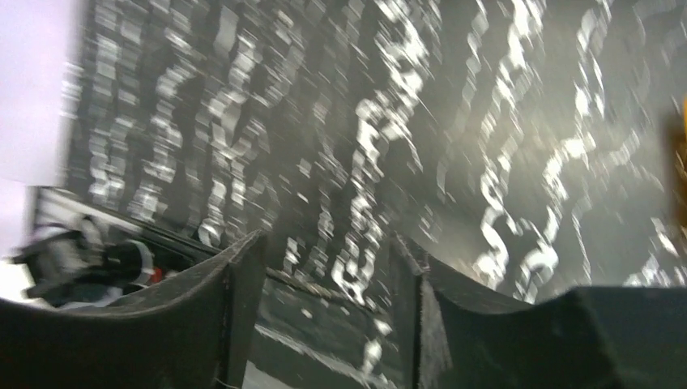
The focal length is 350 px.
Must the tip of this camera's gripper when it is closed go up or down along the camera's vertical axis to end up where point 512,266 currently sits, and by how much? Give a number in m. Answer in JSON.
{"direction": "down", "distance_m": 0.045}

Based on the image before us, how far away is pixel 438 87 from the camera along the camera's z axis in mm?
348

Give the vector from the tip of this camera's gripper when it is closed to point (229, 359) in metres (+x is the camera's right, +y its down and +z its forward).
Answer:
(-0.025, 0.029, -0.048)

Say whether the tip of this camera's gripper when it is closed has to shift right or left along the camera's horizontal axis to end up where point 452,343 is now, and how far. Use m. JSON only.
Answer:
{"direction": "right", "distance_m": 0.028}

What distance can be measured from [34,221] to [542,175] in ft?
2.753

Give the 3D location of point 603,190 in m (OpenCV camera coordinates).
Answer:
(0.219, -0.006, 0.293)

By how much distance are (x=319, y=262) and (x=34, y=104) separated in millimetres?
615

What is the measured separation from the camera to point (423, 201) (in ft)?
1.167

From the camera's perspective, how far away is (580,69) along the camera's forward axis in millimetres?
299

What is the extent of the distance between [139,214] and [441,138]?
1.487ft

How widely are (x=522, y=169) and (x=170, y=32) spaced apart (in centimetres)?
49.7

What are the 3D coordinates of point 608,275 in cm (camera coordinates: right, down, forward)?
(22.3, 6.5, 29.3)

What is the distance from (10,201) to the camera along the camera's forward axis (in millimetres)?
623

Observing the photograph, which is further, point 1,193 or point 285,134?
point 1,193

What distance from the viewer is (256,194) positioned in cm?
44.0

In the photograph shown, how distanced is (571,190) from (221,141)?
15.73 inches

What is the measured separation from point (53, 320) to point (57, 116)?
762mm

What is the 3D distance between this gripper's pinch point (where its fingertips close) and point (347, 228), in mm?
242

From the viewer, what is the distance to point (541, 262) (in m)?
0.313

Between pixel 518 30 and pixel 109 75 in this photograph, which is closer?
pixel 518 30

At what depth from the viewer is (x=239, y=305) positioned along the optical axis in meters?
0.110

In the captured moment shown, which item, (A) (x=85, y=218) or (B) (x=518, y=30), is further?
(A) (x=85, y=218)

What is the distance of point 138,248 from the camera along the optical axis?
50.2 centimetres

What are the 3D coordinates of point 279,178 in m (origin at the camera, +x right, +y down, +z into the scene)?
(-0.078, -0.024, 0.426)

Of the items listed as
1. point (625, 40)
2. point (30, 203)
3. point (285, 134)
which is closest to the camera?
point (625, 40)

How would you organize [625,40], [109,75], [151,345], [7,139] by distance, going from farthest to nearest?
[7,139] > [109,75] > [625,40] > [151,345]

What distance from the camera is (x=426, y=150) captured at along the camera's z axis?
0.353 metres
